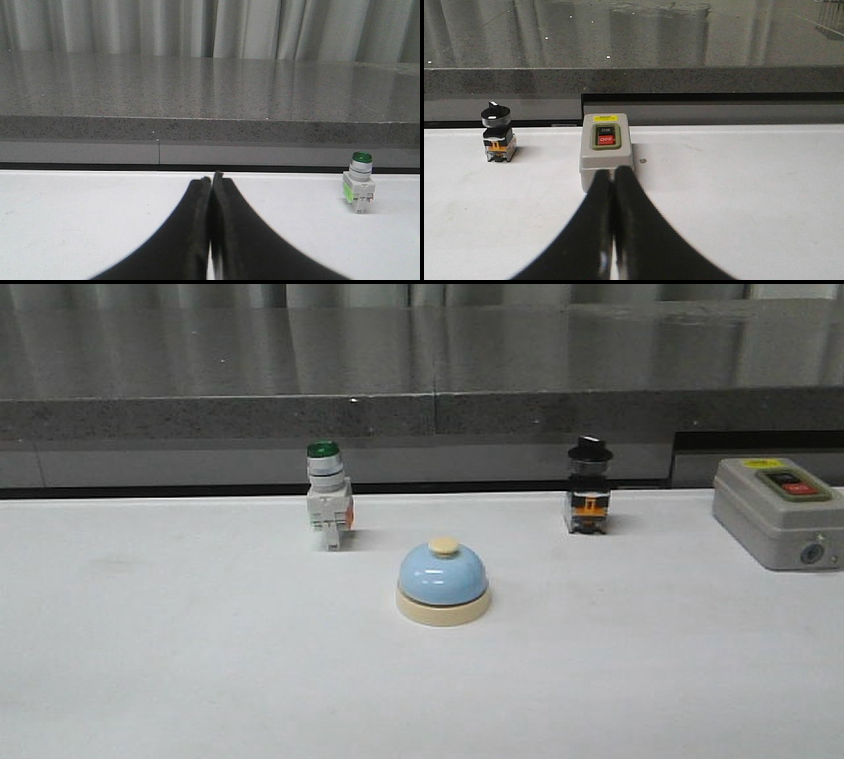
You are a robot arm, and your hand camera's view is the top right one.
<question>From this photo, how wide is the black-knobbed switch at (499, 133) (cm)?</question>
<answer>3.5</answer>
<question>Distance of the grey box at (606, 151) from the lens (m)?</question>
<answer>0.387</answer>
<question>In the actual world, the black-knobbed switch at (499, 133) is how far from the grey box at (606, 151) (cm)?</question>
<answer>14.0</answer>
